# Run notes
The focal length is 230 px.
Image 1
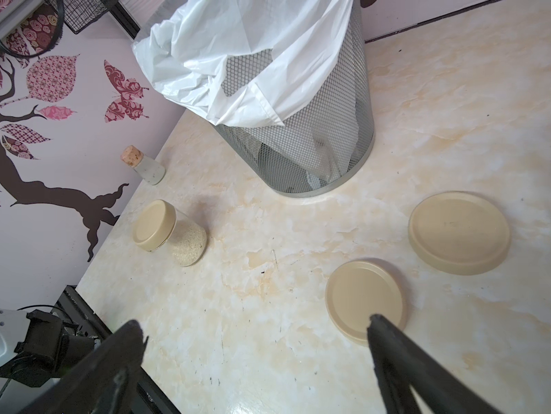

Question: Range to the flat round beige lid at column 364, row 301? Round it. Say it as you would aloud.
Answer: twenty-eight centimetres

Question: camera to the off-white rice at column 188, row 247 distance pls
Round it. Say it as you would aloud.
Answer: forty-one centimetres

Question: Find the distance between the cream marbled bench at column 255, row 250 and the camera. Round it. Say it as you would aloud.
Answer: thirty-nine centimetres

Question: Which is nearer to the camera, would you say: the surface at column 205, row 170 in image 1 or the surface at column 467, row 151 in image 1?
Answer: the surface at column 467, row 151 in image 1

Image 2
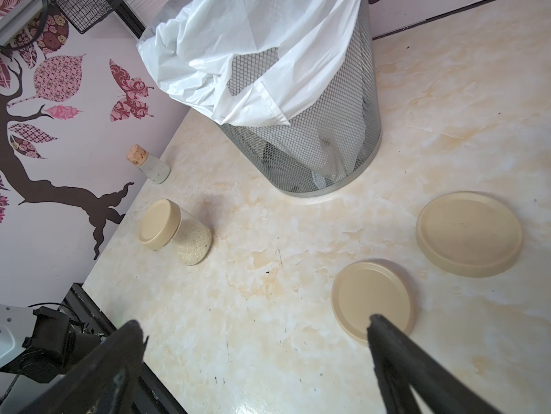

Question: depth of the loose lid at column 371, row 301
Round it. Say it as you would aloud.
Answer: twenty-seven centimetres

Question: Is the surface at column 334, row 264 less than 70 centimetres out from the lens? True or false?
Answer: true

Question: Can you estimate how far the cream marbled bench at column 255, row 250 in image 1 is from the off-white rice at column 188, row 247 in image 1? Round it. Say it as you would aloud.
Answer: thirteen centimetres

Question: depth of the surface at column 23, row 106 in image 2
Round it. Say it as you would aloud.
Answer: fifty-two centimetres

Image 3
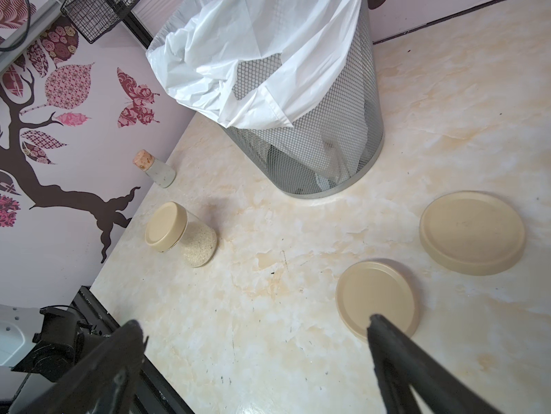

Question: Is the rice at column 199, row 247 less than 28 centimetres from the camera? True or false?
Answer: false

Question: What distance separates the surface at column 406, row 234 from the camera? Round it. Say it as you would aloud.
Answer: thirty-one centimetres

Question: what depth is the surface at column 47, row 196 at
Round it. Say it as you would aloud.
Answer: fifty-eight centimetres

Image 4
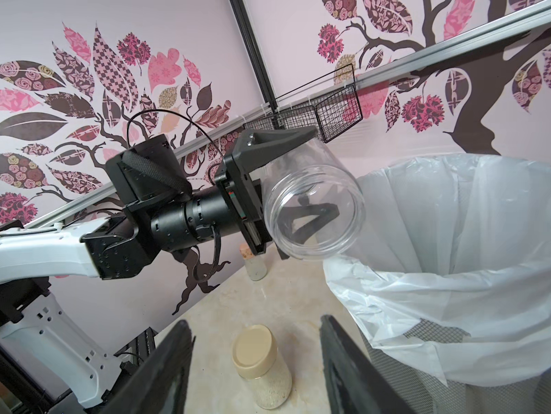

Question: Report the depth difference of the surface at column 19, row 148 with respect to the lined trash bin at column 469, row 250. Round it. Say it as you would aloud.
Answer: thirteen centimetres

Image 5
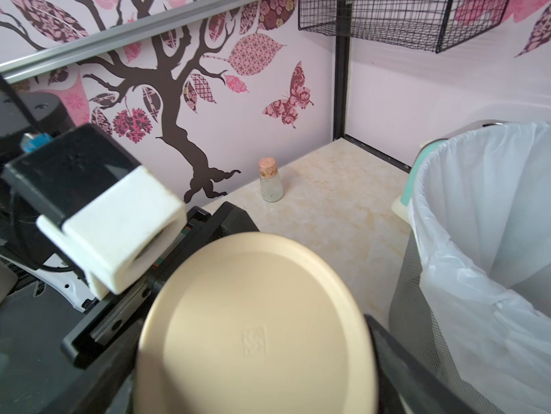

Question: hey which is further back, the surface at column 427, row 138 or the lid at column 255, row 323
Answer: the surface at column 427, row 138

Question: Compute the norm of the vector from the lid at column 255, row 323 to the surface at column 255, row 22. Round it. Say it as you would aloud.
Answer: sixty-seven centimetres

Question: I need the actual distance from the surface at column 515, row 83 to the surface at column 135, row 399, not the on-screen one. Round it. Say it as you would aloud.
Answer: sixty-eight centimetres

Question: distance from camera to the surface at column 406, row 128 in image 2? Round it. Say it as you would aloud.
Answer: thirty-seven centimetres

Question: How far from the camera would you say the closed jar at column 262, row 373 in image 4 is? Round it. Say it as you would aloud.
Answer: forty centimetres

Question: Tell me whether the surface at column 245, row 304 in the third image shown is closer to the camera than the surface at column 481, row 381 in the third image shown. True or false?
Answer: false

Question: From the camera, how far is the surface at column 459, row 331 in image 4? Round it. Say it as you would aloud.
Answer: twenty-two centimetres

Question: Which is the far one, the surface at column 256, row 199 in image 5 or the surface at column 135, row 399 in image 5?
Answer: the surface at column 256, row 199 in image 5

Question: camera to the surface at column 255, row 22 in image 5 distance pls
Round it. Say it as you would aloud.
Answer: fifty-six centimetres

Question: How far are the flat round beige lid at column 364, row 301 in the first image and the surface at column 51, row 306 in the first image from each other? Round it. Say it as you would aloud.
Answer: eighty-three centimetres

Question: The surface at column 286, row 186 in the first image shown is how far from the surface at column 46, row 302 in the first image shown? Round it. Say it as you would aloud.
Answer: seventy-six centimetres

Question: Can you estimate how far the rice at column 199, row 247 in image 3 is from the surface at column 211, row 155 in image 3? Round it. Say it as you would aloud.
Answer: thirty-one centimetres

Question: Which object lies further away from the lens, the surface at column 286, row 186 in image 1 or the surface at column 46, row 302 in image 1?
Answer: the surface at column 46, row 302 in image 1

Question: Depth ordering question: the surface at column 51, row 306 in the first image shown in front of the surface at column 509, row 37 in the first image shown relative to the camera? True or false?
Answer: false

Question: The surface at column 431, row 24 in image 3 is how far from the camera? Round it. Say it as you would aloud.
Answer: forty-eight centimetres

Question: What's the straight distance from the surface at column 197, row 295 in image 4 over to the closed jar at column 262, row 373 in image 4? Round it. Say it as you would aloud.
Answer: fifty-one centimetres

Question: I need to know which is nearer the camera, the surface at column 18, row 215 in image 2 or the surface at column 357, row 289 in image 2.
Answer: the surface at column 357, row 289 in image 2

